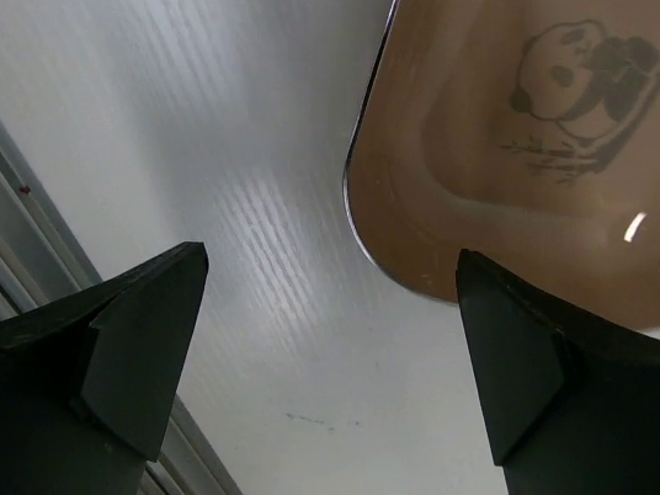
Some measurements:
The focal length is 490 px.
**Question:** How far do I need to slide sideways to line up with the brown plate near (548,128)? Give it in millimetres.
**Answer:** Around 76 mm right.

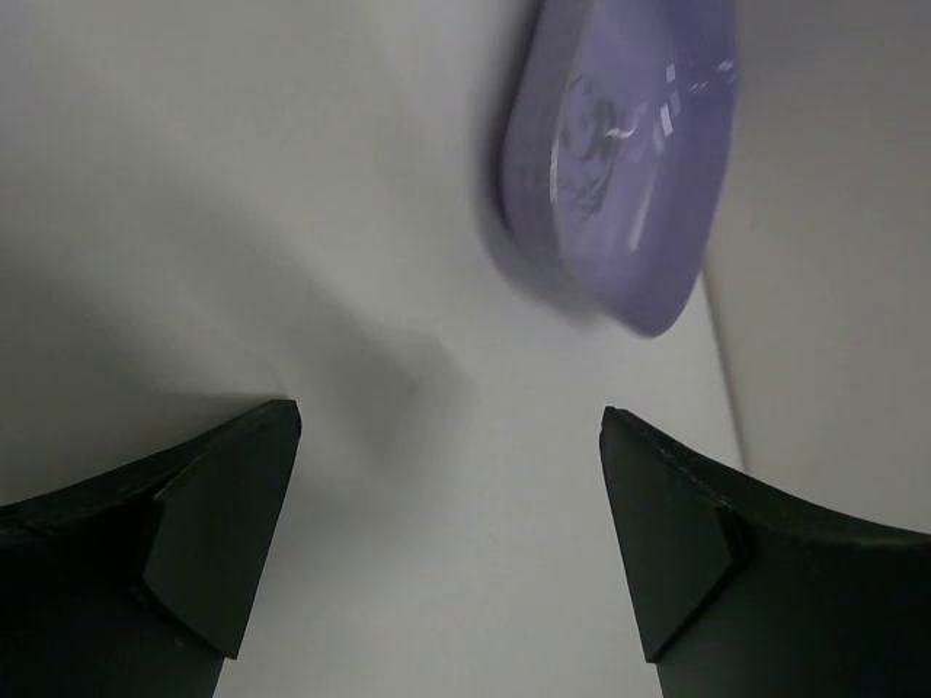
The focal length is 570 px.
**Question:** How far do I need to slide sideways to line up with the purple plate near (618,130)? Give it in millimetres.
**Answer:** Around 73 mm right.

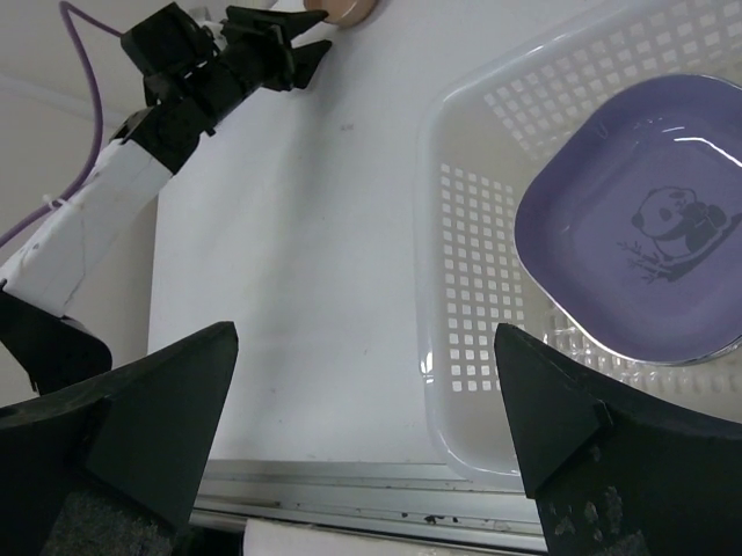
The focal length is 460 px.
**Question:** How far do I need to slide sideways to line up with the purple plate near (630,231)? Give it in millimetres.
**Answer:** Around 160 mm right.

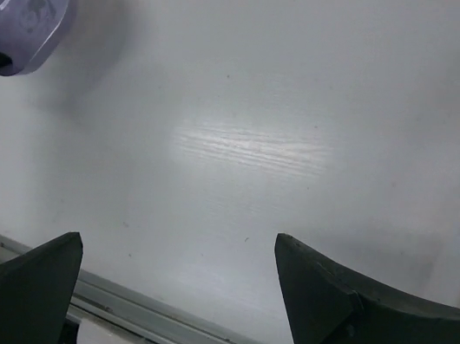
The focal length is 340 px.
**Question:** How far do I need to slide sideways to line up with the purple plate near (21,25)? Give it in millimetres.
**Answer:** Around 209 mm left.

